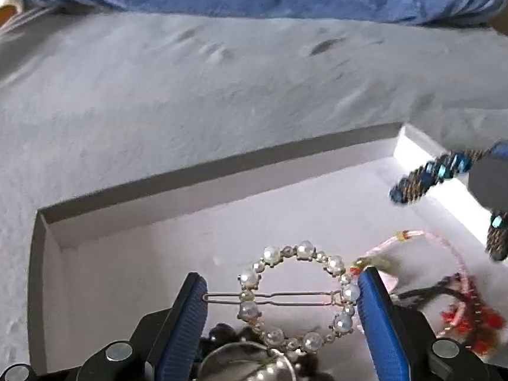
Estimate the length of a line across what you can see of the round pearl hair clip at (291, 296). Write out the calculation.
True span: about 3.9 cm
Edges: (239, 295), (358, 299)
Span in pixels = sqrt((358 - 239)^2 + (299 - 295)^2) = 119 px
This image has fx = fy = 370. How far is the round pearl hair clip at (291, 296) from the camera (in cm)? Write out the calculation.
Distance from the camera = focal length * true span / span in pixels = 370 * 3.9 / 119 = 12.1 cm
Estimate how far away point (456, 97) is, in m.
0.462
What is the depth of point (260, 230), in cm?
24.2
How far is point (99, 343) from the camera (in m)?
0.168
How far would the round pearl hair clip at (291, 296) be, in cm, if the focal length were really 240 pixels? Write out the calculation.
Distance from the camera = focal length * true span / span in pixels = 240 * 3.9 / 119 = 7.9 cm
